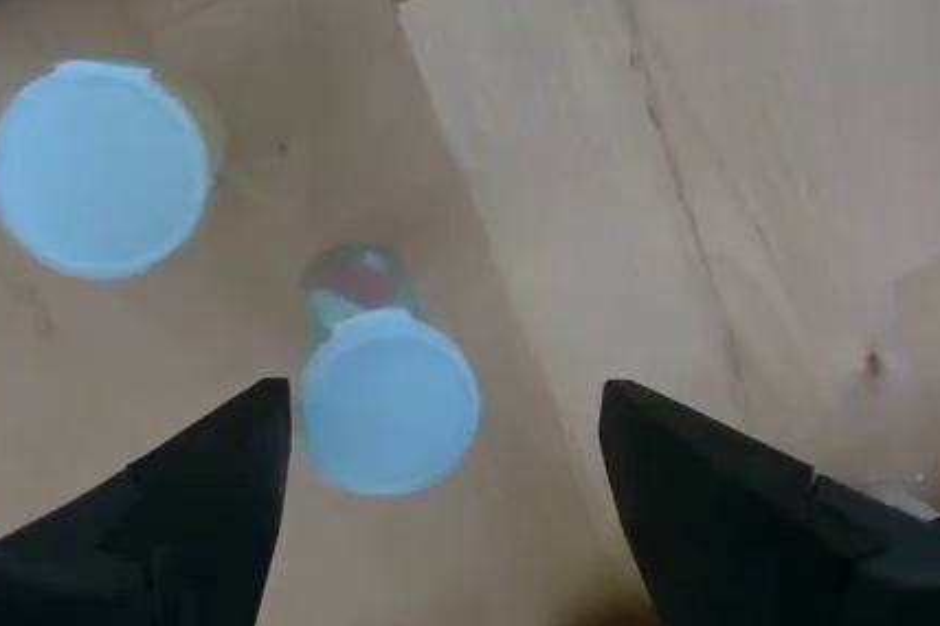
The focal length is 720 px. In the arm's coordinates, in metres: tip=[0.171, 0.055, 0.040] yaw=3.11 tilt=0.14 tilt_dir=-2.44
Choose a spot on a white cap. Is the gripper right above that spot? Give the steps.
White cap: pixel (389, 403)
Spot straight below the gripper: (460, 403)
Offset right in the picture ≈ -0.012 m
Offset up in the picture ≈ 0.005 m
Picture right, in the arm's axes = (cos(yaw), sin(yaw)) = (cos(3.11), sin(3.11)) = (-1.000, 0.032)
Picture up, in the arm's axes = (-sin(yaw), cos(yaw)) = (-0.032, -1.000)
Move = offset right × picture right + offset up × picture up = -0.012 × (-1.000, 0.032) + 0.005 × (-0.032, -1.000) = (0.012, -0.005) m
Goal = tip + move = (0.171, 0.055) + (0.012, -0.005) = (0.183, 0.050) m
Distance to move = √(0.012² + (-0.005)²) = 0.013 m
Lined up (within 0.02 m)? 0.013 < 0.02, so yes
